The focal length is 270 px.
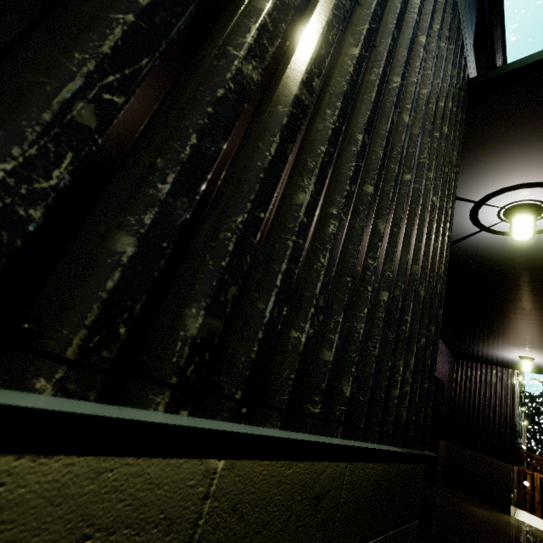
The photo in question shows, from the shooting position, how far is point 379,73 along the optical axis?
3.67ft

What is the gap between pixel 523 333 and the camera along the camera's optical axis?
749cm

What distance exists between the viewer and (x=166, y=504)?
18.3 inches

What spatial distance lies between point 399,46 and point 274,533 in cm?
191

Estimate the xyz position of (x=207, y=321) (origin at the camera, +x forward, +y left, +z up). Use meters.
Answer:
(0.52, 0.12, -0.10)

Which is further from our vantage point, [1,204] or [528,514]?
[528,514]

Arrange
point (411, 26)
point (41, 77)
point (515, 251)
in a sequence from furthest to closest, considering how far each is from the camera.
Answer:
point (515, 251), point (411, 26), point (41, 77)

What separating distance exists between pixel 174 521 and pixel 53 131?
2.11 feet

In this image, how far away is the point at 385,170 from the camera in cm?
117

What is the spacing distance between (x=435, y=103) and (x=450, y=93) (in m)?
0.52

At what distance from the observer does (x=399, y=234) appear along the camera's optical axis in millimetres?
1290

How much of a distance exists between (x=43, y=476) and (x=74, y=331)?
0.60 feet

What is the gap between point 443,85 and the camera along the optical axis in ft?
6.37

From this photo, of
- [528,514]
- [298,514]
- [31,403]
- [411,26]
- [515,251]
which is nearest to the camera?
[31,403]

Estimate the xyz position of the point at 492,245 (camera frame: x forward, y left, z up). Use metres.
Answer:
(4.75, -3.86, 0.45)

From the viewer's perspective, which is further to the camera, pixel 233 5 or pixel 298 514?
pixel 298 514

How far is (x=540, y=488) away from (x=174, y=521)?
2190 centimetres

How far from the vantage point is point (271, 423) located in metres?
0.65

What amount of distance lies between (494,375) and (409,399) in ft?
43.6

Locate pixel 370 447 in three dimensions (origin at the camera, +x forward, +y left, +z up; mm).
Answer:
(938, -342, -609)

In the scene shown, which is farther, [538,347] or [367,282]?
[538,347]

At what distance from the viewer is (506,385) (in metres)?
10.7

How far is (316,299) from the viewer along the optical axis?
789 millimetres
